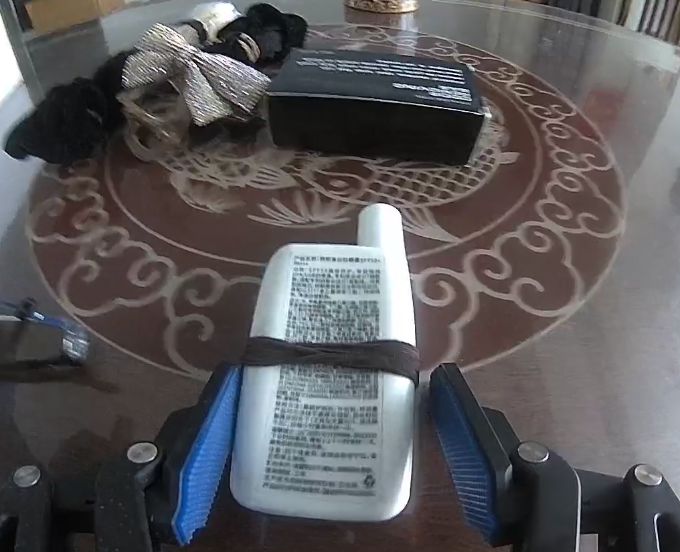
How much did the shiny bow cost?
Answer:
I can't tell the bow's price from the photo.
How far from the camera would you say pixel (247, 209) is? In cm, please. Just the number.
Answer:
18.4
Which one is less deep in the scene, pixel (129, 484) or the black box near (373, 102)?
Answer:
pixel (129, 484)
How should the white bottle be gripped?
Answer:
Gently, by its sides.
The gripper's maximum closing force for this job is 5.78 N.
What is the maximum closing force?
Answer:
5.78 N
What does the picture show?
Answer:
A gripper with blue-padded fingers is around a white bottle with a dark band on a decorated table, with a black box and a shiny bow with dark hair accessories behind it.
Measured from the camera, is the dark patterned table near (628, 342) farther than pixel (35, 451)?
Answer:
yes
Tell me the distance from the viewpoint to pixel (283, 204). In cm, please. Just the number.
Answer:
18.6
